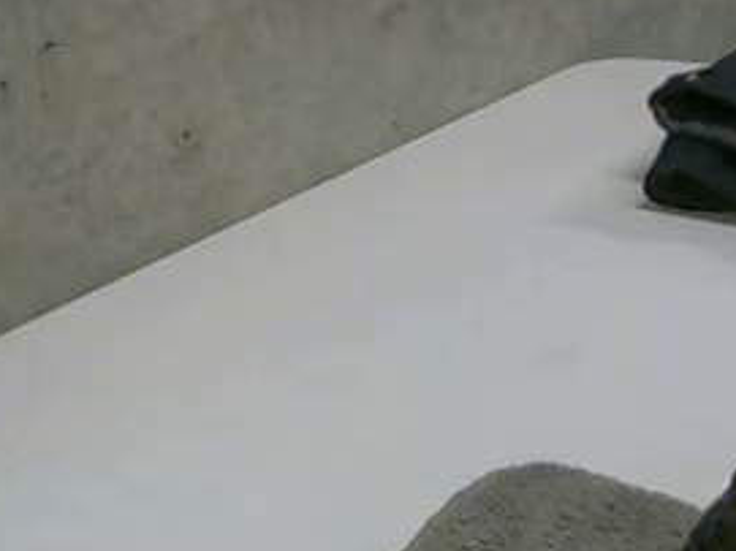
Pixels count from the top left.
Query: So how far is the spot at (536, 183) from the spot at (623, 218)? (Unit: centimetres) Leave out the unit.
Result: 10.5
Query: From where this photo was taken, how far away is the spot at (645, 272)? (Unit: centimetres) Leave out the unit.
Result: 58.2
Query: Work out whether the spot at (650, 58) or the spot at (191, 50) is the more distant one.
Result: spot at (650, 58)
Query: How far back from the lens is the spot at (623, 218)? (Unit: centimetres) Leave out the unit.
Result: 65.1
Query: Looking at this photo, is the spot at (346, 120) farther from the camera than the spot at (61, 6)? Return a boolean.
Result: true
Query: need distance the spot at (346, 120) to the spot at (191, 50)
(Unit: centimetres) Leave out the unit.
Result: 15.2
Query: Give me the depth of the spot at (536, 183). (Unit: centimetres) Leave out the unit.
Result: 74.4
